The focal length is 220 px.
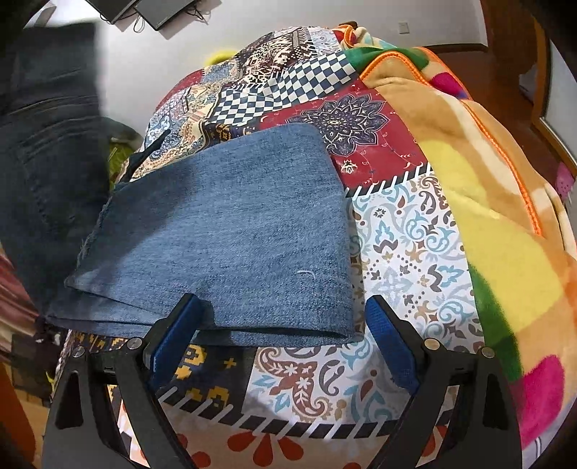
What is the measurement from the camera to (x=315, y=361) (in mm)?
98

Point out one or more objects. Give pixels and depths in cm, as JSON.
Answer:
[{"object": "patchwork bedspread", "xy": [404, 231], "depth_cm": 12.6}]

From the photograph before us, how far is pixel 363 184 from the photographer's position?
0.547 ft

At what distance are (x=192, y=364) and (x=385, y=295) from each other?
11.2cm

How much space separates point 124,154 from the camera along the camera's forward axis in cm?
137.1

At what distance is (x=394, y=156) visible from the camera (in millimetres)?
162

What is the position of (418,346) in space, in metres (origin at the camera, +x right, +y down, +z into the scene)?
(0.051, 0.040, 0.064)

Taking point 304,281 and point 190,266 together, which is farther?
point 190,266

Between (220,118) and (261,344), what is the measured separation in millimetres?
340

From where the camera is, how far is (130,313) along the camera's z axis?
12.0cm

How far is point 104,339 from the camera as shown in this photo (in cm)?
11.0

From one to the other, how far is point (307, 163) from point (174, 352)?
0.150m

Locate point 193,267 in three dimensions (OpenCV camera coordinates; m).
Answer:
(-0.057, 0.018, 0.135)

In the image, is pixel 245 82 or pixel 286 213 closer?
pixel 286 213

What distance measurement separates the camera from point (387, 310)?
0.089 m

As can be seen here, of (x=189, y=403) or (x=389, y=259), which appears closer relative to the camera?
(x=189, y=403)

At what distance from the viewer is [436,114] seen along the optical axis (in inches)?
5.97

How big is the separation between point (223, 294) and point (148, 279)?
63 millimetres
